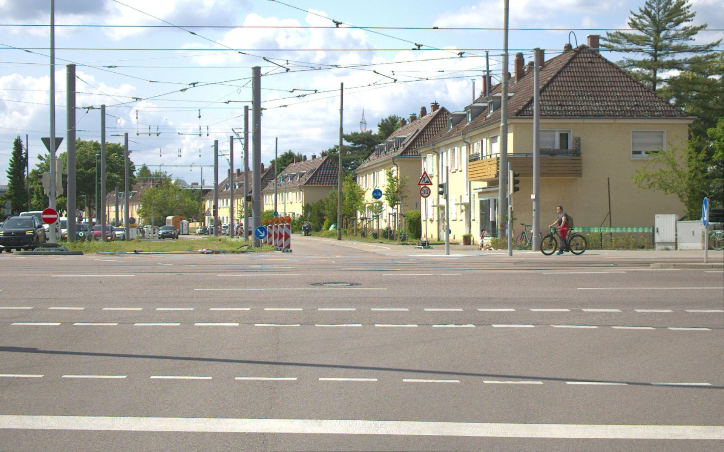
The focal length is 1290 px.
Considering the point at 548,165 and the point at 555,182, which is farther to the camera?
the point at 555,182

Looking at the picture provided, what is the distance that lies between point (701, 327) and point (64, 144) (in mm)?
37283

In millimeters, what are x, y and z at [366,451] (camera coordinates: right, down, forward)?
(45, 1429, 8091)

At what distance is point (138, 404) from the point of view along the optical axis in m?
9.63

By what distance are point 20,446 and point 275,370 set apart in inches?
153

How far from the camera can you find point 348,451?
8.03 m

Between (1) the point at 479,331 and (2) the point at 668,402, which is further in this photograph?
(1) the point at 479,331

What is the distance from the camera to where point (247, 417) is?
9190 millimetres

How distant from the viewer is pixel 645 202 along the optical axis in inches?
2502

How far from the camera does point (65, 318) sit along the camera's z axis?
1575 centimetres

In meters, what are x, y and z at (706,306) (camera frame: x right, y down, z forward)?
(4.83, 1.18, 17.98)

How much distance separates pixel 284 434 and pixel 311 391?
1674 millimetres

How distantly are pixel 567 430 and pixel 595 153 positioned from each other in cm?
5542

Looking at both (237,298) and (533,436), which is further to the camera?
(237,298)

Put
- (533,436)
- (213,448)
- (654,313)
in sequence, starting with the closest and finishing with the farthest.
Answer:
(213,448) < (533,436) < (654,313)

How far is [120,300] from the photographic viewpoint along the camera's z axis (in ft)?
60.1

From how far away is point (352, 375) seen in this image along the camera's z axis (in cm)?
1127

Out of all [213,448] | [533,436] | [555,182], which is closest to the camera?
[213,448]

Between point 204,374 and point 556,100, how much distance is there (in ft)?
177

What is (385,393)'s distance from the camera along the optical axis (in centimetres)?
1034

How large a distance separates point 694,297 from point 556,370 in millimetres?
7751

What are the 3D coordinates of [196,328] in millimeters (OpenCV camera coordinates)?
(-1872, 1224, 14855)

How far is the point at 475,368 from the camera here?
11787mm
